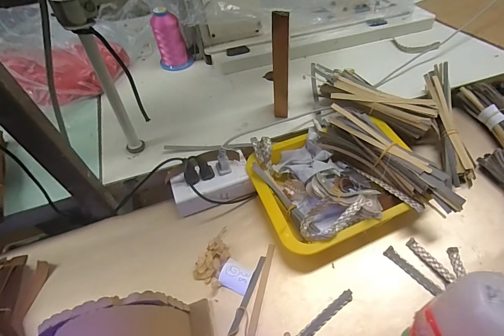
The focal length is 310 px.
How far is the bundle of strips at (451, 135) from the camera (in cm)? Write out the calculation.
Endpoints: (435, 64), (468, 187)
True size ≈ 22.4 cm
Size in pixels = √((468 - 435)² + (187 - 64)²) = 127 px
Distance = focal length × true size / size in pixels = 310 × 22.4 / 127 = 54.7 cm
